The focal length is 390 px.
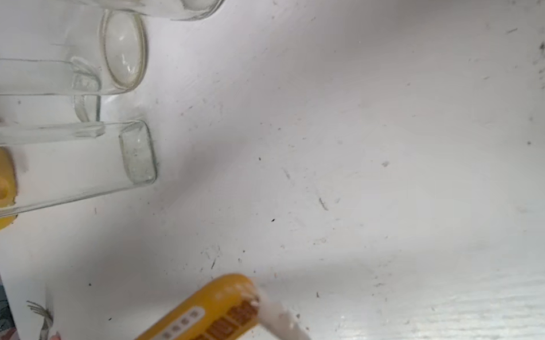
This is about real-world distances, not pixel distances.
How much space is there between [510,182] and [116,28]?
0.322 meters

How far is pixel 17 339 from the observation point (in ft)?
2.470

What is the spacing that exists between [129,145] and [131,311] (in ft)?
0.573

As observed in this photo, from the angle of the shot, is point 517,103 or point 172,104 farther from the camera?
point 172,104

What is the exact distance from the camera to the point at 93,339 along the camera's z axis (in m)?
0.491

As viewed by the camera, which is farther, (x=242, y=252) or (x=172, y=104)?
(x=172, y=104)

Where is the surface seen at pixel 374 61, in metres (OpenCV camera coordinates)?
(0.054, -0.052, 0.206)

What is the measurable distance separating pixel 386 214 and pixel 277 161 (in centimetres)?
8.0

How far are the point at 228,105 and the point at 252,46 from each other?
4.2 centimetres

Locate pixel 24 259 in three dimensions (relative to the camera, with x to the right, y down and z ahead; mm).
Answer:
(-387, 134, 608)

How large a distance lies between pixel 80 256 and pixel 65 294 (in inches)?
3.62

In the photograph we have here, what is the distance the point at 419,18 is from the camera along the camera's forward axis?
19.0cm

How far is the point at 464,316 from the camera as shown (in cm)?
19.0

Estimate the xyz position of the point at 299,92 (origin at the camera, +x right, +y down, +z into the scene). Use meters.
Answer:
(0.017, -0.043, 0.239)

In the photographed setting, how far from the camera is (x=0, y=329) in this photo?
0.739 meters

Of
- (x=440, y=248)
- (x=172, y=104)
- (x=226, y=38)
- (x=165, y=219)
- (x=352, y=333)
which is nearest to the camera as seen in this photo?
(x=440, y=248)

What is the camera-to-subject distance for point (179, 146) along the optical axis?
319mm

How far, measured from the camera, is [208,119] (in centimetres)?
29.4

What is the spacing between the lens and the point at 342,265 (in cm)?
23.4

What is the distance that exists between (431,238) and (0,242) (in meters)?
0.729

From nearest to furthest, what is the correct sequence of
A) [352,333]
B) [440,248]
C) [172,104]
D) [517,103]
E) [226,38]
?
[517,103]
[440,248]
[352,333]
[226,38]
[172,104]

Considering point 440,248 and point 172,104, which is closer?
point 440,248

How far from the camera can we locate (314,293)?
25.0 cm
